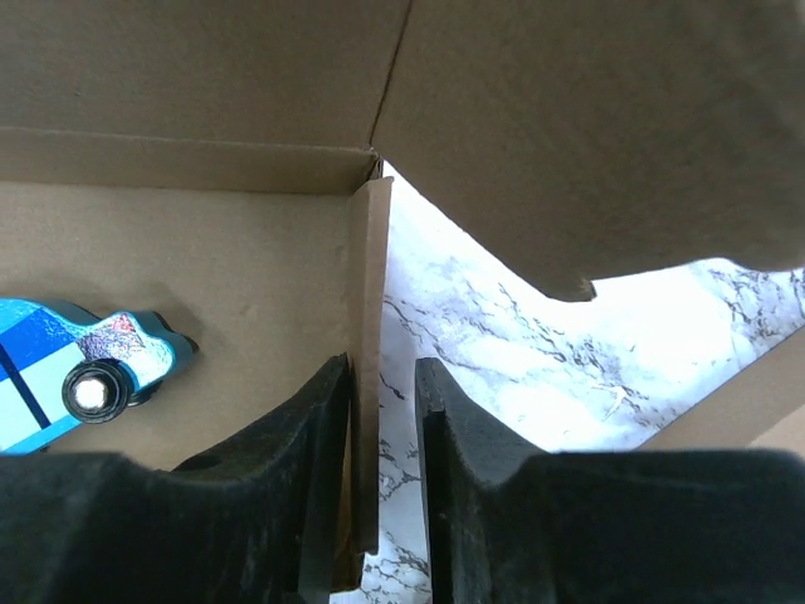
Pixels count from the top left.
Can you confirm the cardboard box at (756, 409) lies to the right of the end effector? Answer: Yes
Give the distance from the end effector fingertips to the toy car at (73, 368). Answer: Approximately 8.2 cm.
